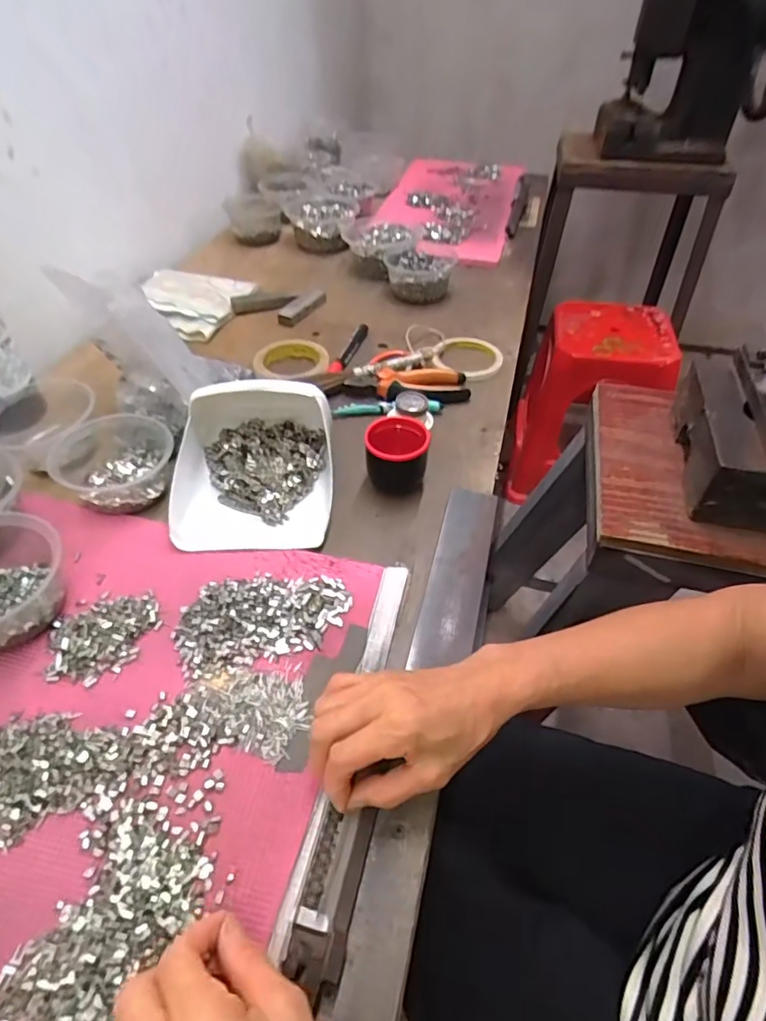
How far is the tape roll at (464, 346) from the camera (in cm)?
75.3
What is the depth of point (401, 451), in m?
0.542
